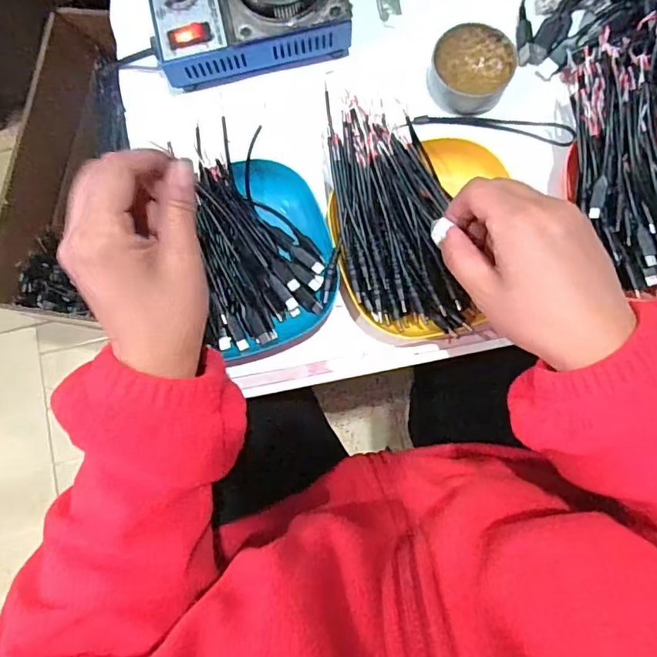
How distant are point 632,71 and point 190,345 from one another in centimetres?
35.6

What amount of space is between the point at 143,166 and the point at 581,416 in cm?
26.2

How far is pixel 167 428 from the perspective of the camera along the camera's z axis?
271 mm

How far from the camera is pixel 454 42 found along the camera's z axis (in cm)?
39.7

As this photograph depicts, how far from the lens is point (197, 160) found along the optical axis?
371mm

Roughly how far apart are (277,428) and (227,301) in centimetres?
14.5

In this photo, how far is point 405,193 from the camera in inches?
14.45

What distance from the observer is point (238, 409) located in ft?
1.067

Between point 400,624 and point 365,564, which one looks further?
point 365,564

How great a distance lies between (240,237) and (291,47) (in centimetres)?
15.6

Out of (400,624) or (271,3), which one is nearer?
(400,624)

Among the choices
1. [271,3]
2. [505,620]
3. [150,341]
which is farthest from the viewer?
[271,3]

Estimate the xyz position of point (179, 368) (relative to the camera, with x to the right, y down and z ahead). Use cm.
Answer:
(-8.1, 2.2, 28.2)

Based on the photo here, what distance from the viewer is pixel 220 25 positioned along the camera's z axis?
0.381 meters

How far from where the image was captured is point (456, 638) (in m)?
0.222

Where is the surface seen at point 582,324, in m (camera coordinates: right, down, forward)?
(0.131, -0.003, 0.270)

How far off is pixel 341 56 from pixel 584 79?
0.186m

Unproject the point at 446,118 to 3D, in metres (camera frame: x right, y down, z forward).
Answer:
(0.094, -0.167, 0.405)

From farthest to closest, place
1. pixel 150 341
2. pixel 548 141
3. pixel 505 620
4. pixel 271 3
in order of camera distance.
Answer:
pixel 548 141 > pixel 271 3 > pixel 150 341 > pixel 505 620

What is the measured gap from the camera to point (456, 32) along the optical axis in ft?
1.294

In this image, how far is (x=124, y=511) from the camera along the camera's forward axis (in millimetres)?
275

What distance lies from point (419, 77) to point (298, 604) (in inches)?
15.09

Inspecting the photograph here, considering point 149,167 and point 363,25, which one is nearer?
point 149,167
